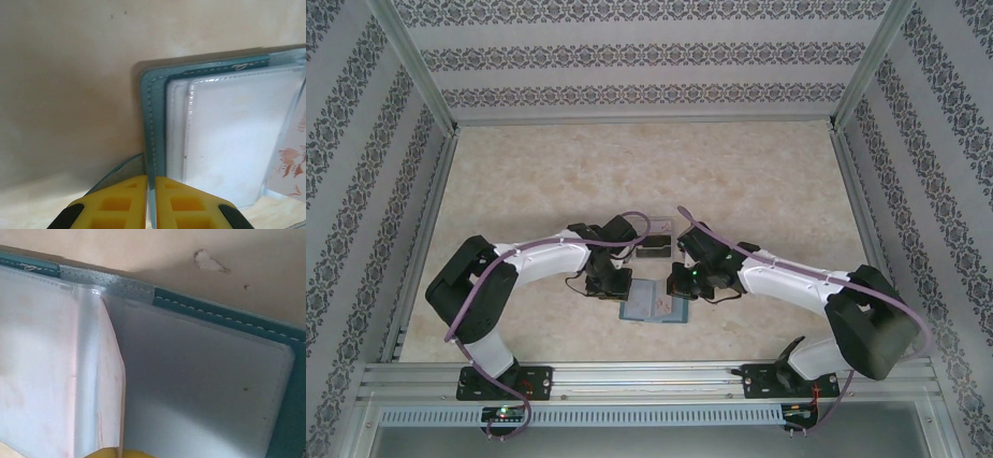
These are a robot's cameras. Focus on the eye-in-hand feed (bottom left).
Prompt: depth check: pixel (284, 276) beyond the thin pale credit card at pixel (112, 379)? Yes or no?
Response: no

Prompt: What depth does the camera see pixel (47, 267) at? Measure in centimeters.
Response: roughly 13.0 cm

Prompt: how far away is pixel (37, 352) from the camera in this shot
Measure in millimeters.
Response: roughly 145 mm

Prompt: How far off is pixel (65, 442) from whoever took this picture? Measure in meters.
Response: roughly 0.155 m

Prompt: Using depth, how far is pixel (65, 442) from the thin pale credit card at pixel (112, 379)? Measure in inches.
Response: roughly 2.1 in

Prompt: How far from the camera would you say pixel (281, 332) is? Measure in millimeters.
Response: roughly 100 mm

